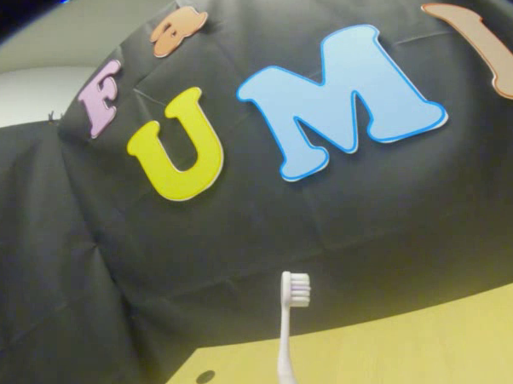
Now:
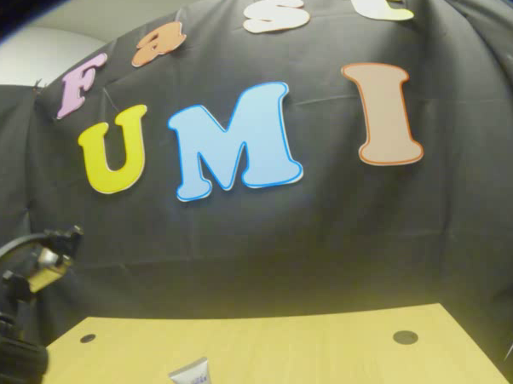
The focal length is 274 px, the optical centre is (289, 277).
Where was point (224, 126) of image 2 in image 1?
[317, 80]
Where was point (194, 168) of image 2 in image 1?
[296, 136]
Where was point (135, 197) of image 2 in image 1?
[224, 194]
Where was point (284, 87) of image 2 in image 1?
[370, 28]
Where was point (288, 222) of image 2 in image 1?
[446, 179]
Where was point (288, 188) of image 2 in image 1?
[433, 135]
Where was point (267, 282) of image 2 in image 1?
[434, 260]
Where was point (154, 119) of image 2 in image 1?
[215, 99]
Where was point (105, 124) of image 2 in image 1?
[154, 123]
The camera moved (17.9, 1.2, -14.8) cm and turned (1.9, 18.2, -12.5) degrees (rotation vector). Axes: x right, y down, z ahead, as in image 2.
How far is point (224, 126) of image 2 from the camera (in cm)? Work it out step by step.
Match in image 1: (317, 80)
Lens distortion: too large to triangulate
Estimated depth ≈ 58.9 cm
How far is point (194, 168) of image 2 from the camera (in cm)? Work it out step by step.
Match in image 1: (296, 136)
Lens distortion: too large to triangulate
Estimated depth ≈ 65.5 cm
